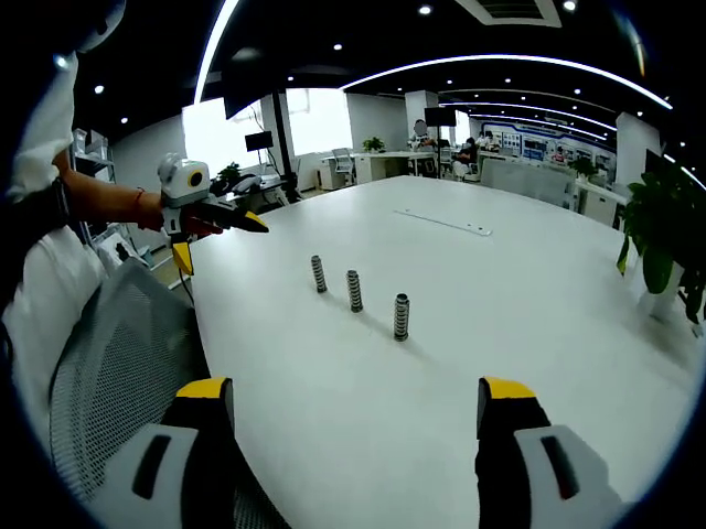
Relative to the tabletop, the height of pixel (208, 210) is 15 centimetres.
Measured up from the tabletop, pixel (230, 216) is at 13 centimetres.
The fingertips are 9 centimetres off the tabletop.
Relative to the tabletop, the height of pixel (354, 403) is 0 centimetres.
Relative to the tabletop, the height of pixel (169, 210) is 18 centimetres.
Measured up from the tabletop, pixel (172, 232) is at 15 centimetres.
